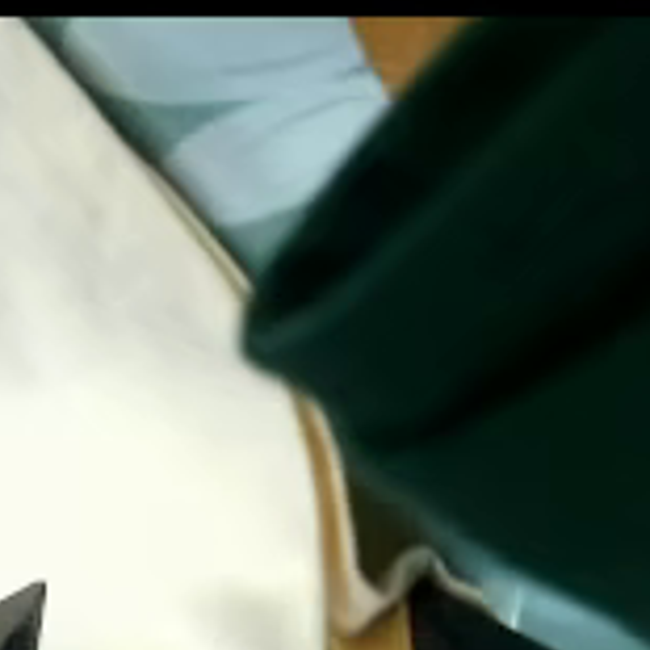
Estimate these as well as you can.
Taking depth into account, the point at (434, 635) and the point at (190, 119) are 0.102 m apart.
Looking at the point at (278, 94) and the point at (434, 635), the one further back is the point at (434, 635).
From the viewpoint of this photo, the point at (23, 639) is 0.167 m away.
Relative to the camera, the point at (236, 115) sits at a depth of 0.138 m.
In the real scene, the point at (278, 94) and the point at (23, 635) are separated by 0.105 m, point to point.
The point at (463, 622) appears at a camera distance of 0.171 m.
